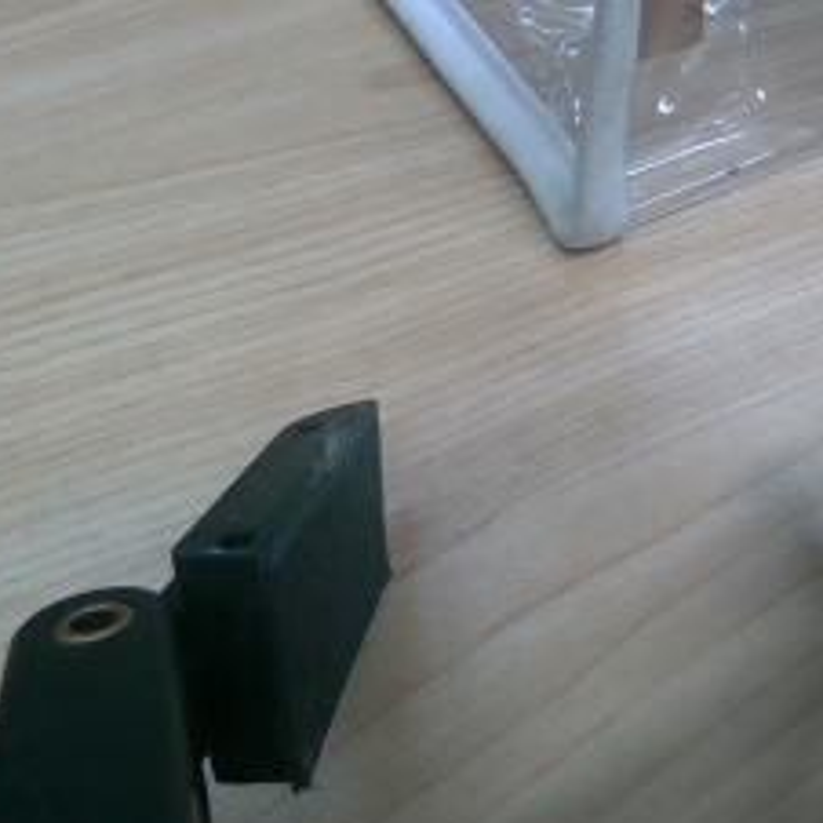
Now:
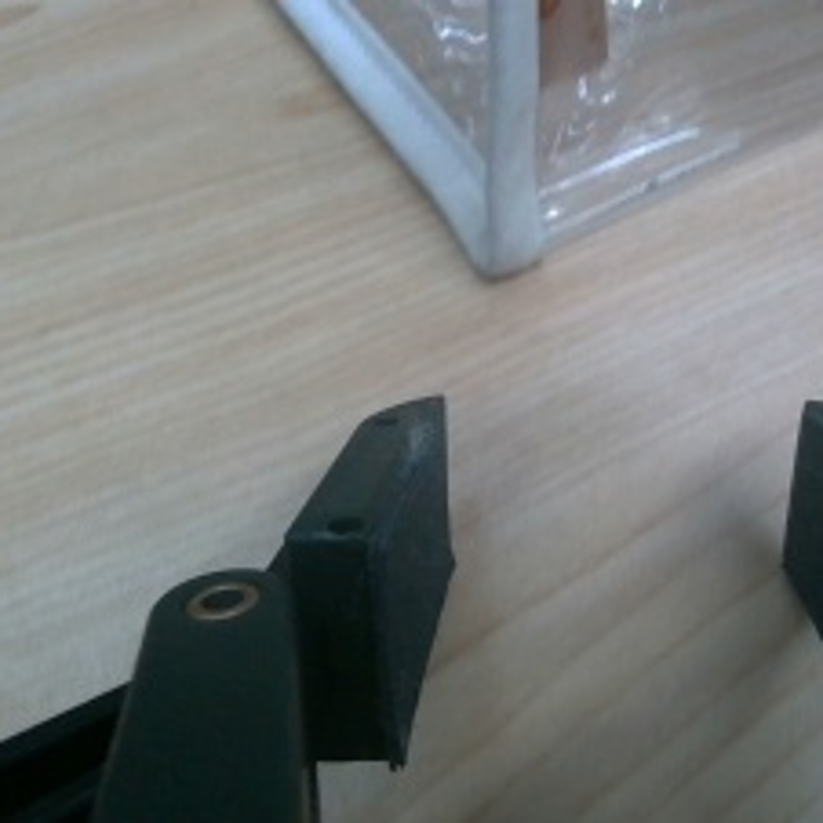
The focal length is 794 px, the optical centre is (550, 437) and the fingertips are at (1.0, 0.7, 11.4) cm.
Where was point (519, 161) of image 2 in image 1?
[611, 132]
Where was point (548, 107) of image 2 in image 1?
[639, 86]
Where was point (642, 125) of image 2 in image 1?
[727, 113]
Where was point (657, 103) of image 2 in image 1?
[743, 93]
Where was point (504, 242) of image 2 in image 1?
[589, 213]
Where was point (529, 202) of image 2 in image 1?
[617, 175]
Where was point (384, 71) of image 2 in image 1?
[472, 47]
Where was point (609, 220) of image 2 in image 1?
[691, 202]
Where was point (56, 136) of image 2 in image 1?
[151, 96]
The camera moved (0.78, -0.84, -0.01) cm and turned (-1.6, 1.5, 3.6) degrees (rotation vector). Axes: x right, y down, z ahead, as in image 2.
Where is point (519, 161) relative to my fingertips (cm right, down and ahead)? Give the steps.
Match in image 1: (611, 132)
Lens distortion: small
Without the rotation = (611, 132) rotated by (1.6, -1.5, -3.6) degrees = (571, 104)
Parallax in y = 104 - 161 = -57 px
Pixels from centre = 104 - 437 = -333 px
Depth = (focal length · move down - pixels from centre · move ahead) / parallax = (794 · (-0.84) - (-333) · (-0.01)) / (-57) = (-666.96 - 3.33) / (-57) = -670.29 / (-57) = 11.8 cm
Right of the camera = (x - centre x) · depth / focal length = (519 - 550) · 11.8 / 794 = -0.5 cm
Down from the camera = (y - centre y) · depth / focal length = (161 - 437) · 11.8 / 794 = -4.1 cm
Offset = (right, down, depth) - fingertips = (-0.5, -4.1, 11.8) - (1.0, 0.7, 11.4) = (-1.5, -4.8, 0.4) cm
Between the fingers? no
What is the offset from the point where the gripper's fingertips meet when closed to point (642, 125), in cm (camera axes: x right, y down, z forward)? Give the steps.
Match in image 1: (727, 113)
Lens distortion: small
Without the rotation = (727, 113) rotated by (1.6, -1.5, -3.6) degrees = (686, 79)
Parallax in y = 79 - 125 = -46 px
Pixels from centre = 79 - 437 = -358 px
Depth = (focal length · move down - pixels from centre · move ahead) / parallax = (794 · (-0.84) - (-358) · (-0.01)) / (-46) = (-666.96 - 3.58) / (-46) = -670.54 / (-46) = 14.6 cm
Right of the camera = (x - centre x) · depth / focal length = (642 - 550) · 14.6 / 794 = 1.7 cm
Down from the camera = (y - centre y) · depth / focal length = (125 - 437) · 14.6 / 794 = -5.7 cm
Offset = (right, down, depth) - fingertips = (1.7, -5.7, 14.6) - (1.0, 0.7, 11.4) = (0.7, -6.4, 3.2) cm
Between the fingers? no
